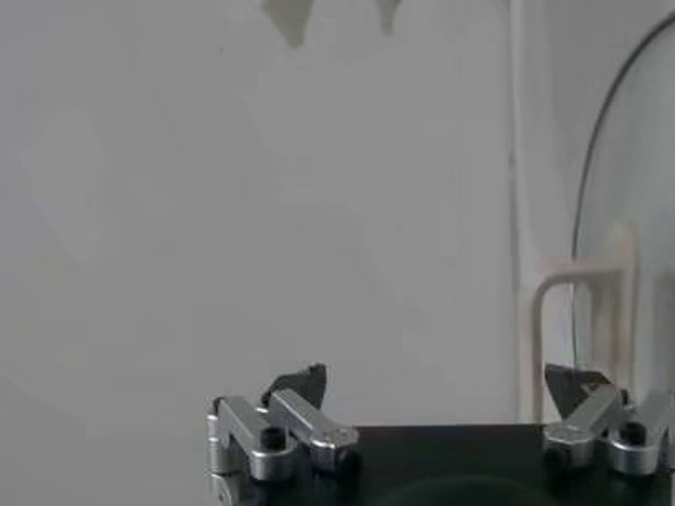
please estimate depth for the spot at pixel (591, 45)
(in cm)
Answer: It's about 31.5 cm away.
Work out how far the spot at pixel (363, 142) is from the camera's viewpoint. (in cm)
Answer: 59.5 cm.
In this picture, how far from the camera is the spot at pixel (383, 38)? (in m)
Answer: 0.585 m from the camera.
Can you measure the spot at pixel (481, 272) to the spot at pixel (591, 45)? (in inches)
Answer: Somewhere around 12.1 in.
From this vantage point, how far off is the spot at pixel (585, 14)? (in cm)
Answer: Estimated at 32.5 cm.
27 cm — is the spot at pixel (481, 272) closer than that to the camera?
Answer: no
